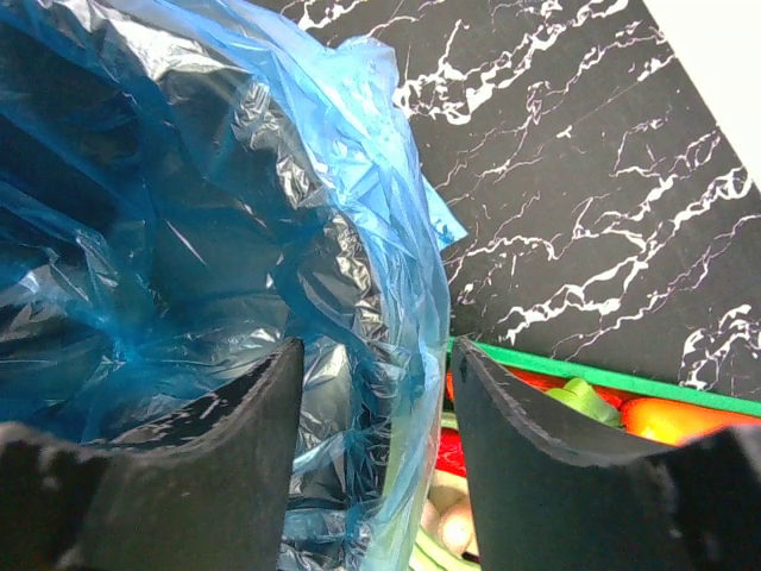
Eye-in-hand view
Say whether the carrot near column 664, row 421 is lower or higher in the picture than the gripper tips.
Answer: Lower.
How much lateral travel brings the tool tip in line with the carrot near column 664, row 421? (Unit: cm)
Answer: right 21.0
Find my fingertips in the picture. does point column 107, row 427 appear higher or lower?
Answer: Lower.
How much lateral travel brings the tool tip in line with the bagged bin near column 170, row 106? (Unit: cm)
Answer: left 5.6
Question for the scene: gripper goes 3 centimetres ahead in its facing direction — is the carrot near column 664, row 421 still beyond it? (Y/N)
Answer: Y.
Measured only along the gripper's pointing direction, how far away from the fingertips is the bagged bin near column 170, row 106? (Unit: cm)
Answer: 3.7
